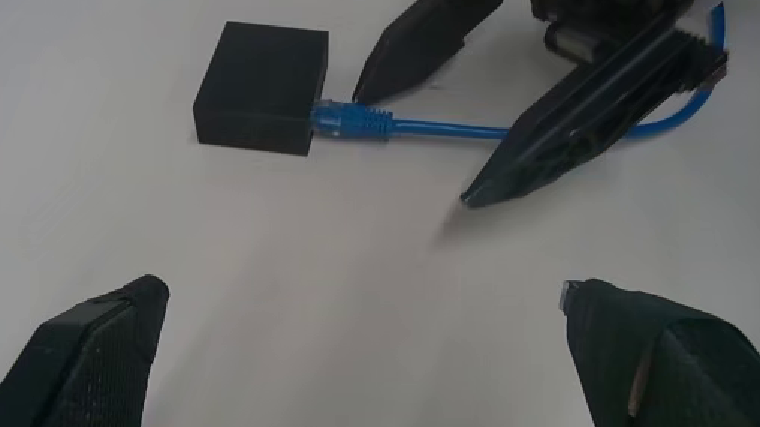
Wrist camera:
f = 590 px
Question: Would a 0.8 inches slot accommodate the small black box at [262, 86] widthwise?
Answer: Nope

Question: What's the depth of the small black box at [262, 86] in this frame? In inches, please.
Answer: ~8.8 inches

